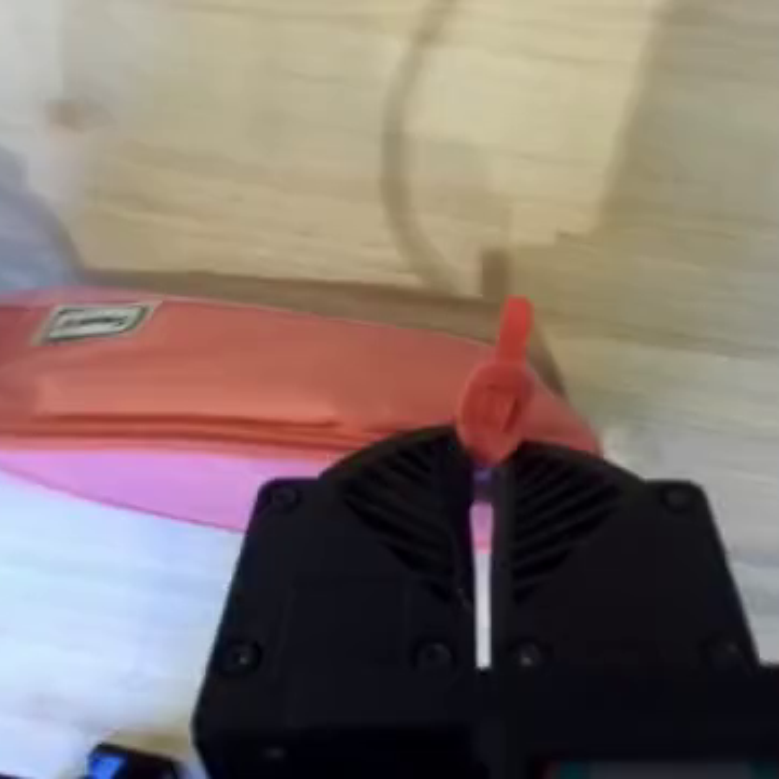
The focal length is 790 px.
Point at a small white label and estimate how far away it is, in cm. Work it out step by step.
Location: (107, 321)
Opposite edges: (45, 325), (150, 314)
Apparent span = √((150 - 45)² + (325 - 314)²) = 106 px
Actual span ≈ 3.4 cm
Distance from the camera = focal length × actual span / apparent span = 790 × 3.4 / 106 = 25.3 cm
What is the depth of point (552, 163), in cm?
26.6
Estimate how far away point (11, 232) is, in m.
0.30
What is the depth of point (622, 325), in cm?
28.8
